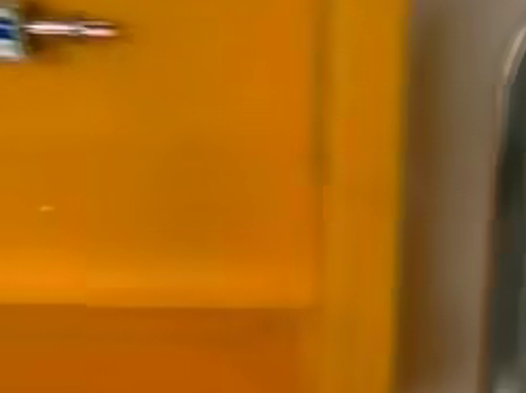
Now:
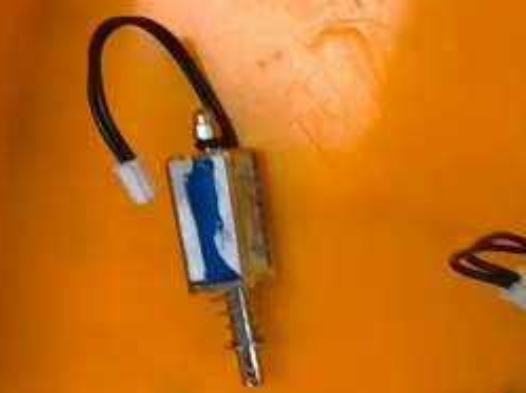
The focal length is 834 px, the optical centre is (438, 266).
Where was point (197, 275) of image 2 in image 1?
out of view
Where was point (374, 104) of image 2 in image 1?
out of view
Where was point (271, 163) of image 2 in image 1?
out of view
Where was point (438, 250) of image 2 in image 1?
out of view
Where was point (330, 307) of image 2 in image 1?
out of view
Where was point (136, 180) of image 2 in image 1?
out of view
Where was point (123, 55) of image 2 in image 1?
out of view
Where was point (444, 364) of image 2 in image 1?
out of view
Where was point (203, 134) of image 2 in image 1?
out of view
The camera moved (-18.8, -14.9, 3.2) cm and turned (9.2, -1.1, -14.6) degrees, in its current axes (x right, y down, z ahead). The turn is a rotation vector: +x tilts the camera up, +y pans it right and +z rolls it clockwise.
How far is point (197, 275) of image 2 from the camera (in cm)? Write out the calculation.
Same point in image 1: out of view, so can't triangulate
Depth by eye ≈ 18.1 cm
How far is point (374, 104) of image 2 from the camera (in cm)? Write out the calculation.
Same point in image 1: out of view, so can't triangulate
Depth by eye ≈ 19.1 cm
